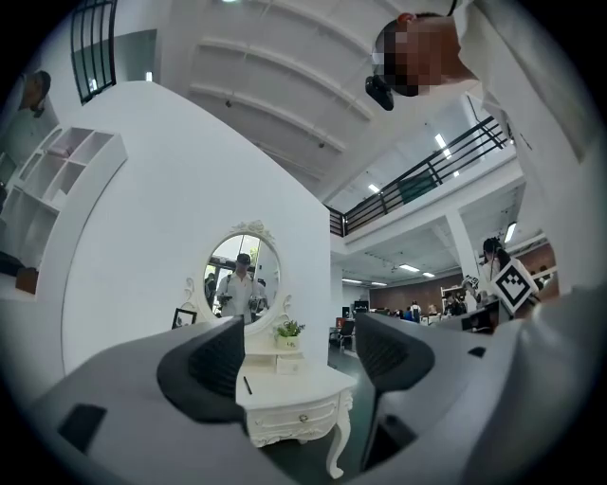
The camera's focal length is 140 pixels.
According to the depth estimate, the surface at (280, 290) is 88 cm from the camera.
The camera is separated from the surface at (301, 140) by 439 cm.
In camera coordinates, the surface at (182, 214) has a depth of 73 cm.
